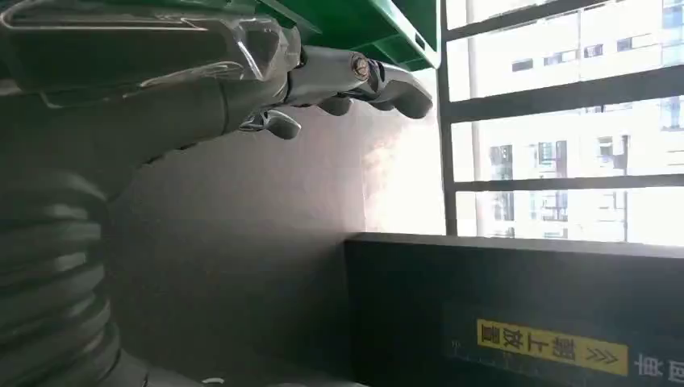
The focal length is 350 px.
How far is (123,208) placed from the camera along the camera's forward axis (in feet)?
0.539

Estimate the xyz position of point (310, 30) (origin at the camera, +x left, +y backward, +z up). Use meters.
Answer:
(0.027, -0.249, 0.120)

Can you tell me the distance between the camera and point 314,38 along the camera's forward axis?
0.858 ft

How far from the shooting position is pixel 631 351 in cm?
22.1

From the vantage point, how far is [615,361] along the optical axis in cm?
22.6

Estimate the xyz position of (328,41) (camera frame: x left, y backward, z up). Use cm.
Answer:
(1.5, -26.4, 11.8)

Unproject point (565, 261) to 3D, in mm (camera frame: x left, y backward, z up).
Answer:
(-150, -236, -46)

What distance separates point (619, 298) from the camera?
0.221 m

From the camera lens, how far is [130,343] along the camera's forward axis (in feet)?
0.553

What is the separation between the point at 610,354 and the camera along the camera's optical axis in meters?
0.227

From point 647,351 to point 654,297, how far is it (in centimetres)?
3.6

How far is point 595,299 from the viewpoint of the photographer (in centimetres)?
22.8

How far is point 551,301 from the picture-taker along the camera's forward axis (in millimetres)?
243
